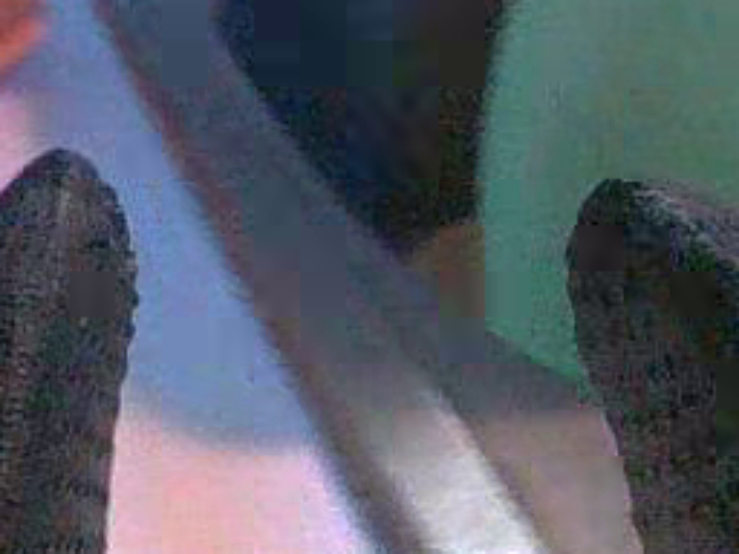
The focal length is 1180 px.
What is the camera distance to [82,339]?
8.2 cm

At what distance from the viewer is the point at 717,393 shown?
78mm

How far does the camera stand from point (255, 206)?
10.45 inches

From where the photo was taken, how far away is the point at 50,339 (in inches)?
2.91

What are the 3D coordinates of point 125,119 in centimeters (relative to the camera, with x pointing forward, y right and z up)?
(30.4, -6.5, 4.1)

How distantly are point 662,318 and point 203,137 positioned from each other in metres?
0.223

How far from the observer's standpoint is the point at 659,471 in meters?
0.089

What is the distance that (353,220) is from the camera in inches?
10.36

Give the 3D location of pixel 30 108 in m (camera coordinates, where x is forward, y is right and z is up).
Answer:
(0.308, -0.092, 0.045)

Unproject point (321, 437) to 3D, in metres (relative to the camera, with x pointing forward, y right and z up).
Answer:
(0.199, -0.008, -0.026)

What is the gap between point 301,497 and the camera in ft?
0.611

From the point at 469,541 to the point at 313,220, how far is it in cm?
10.2

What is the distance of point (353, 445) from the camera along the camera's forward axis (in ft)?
0.637

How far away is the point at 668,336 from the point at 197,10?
0.318 metres

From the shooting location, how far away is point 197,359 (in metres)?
0.214
